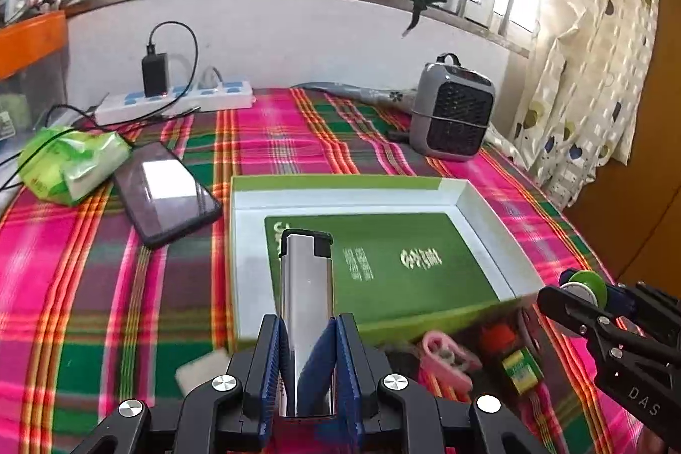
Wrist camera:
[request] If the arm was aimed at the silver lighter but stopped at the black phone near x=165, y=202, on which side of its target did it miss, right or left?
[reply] left
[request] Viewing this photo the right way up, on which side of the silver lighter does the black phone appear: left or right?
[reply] left
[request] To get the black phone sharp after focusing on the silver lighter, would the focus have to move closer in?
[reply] no
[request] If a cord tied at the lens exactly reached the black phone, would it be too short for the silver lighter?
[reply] no
